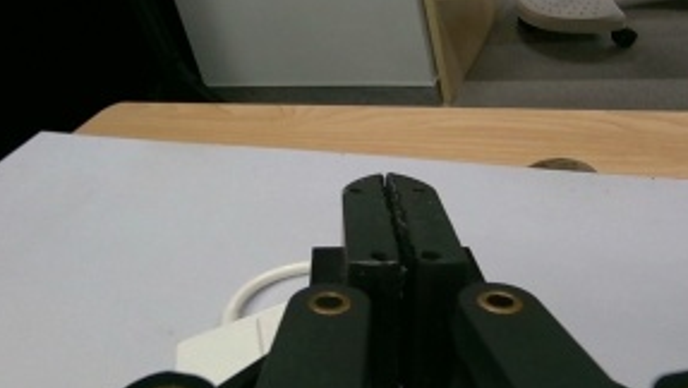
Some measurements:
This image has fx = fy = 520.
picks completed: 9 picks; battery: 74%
Are the camera and pixel <511, 386> less than 5.1 inches apart? Return a boolean.
True

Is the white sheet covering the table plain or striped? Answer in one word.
Plain

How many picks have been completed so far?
9 picks

the depth at pixel <619, 70> (inches)? A rough figure will do. Write numbers in words.
Fifty-eight inches

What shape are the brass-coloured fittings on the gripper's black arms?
Round rings

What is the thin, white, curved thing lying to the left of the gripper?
A cable

Depth ordering question: the strip at <219, 350> in front of pixel <415, 10> relative to the camera? Return a boolean.
True

